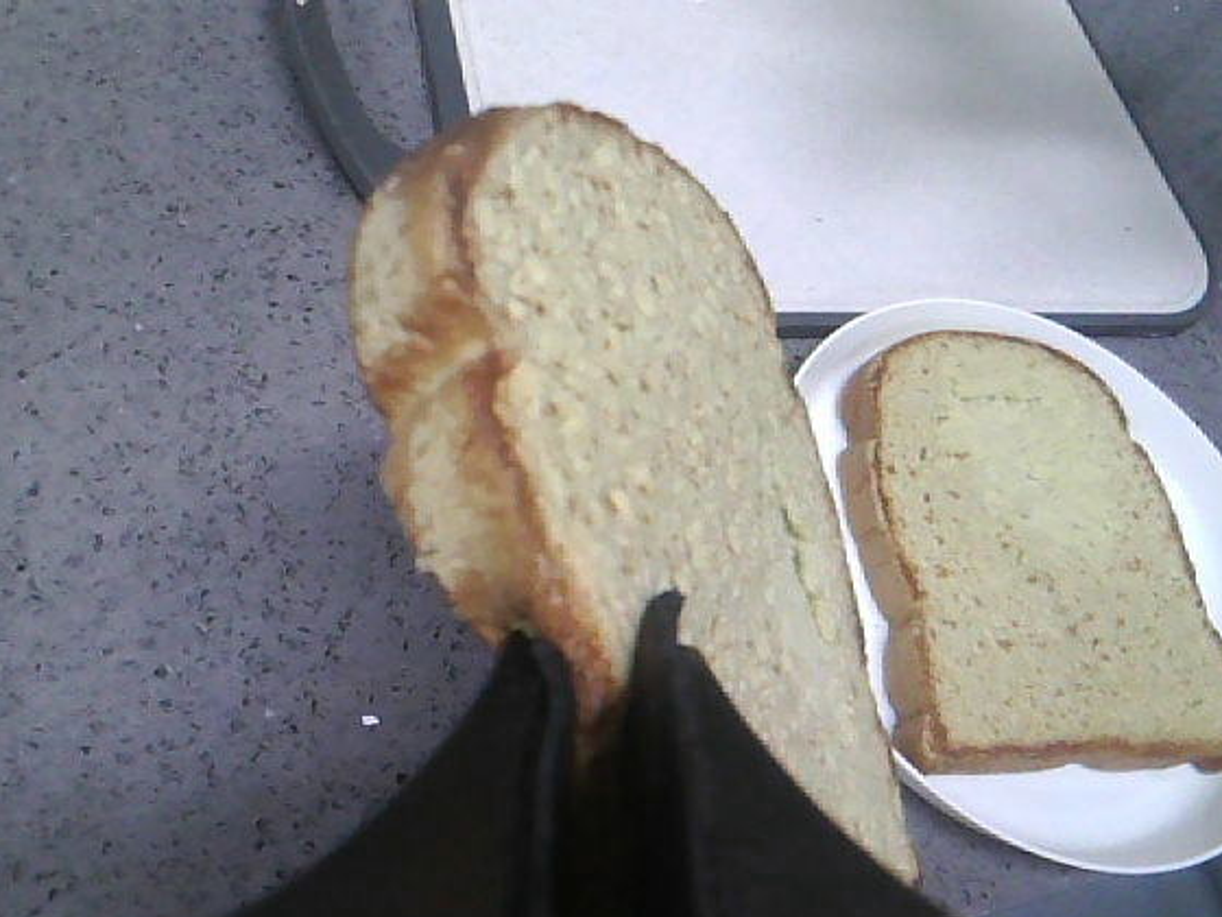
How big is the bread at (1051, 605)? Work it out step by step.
Actual size ≈ 14.0 cm
Endpoints: (995, 336), (1084, 763)
Size in pixels = sqrt((1084 - 995)^2 + (763 - 336)^2) = 436 px
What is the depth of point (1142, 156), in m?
0.468
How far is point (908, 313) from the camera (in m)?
0.355
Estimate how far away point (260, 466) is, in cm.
28.2
